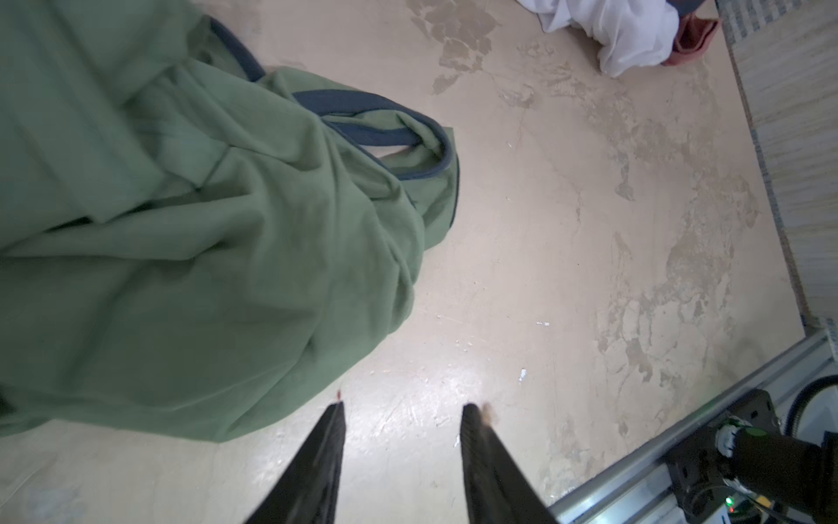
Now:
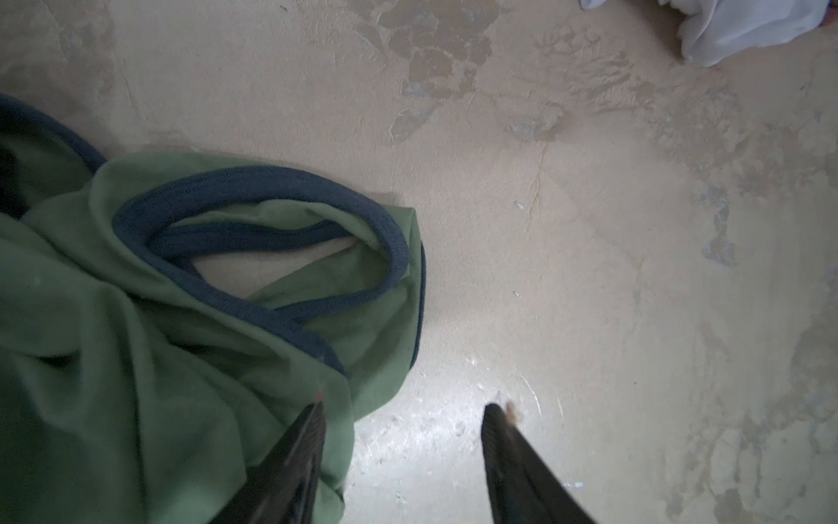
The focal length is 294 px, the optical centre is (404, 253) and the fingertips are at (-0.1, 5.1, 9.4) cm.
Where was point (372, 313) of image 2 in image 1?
[424, 193]
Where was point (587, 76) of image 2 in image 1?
[547, 73]
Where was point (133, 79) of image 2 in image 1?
[272, 26]
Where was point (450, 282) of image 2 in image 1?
[469, 185]
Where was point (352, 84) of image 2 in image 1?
[409, 53]
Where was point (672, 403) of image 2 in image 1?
[600, 280]
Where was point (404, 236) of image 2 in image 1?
[450, 142]
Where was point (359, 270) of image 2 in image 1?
[417, 165]
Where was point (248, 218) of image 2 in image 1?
[354, 120]
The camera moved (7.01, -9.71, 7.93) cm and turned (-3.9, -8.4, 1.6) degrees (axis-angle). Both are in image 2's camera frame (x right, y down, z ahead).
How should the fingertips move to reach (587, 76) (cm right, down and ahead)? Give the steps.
Match in image 1: (547, 73)
Lens distortion: small, but non-square pixels can throw off triangulation
Depth ~ 20.8 cm
Right of the camera ~ 13.1 cm
Down from the camera ~ -11.7 cm
From the fingertips = (right, down, depth) - fingertips = (13.1, -11.7, 20.8) - (-0.1, 5.1, 9.4) = (13.2, -16.8, 11.4) cm
Between the fingers? no
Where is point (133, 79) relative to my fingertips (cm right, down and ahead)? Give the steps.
Match in image 1: (272, 26)
Lens distortion: small
Corrected for the turn = (272, 26) rotated by (3.9, 8.4, -1.6) degrees = (309, 10)
Disparity in x = 309 - 133 = 176 px
Pixels from centre = 309 - 404 = -95 px
Depth = (focal length * move right - pixels from centre * move ahead) / disparity = (294 * 7.01 - (-95) * 7.93) / 176 = (2060.94 - (-753.35)) / 176 = 2814.29 / 176 = 16.0 cm
Right of the camera ~ -14.7 cm
Down from the camera ~ -8.9 cm
From the fingertips = (right, down, depth) - fingertips = (-14.7, -8.9, 16.0) - (-0.1, 5.1, 9.4) = (-14.6, -14.0, 6.6) cm
Between the fingers? no
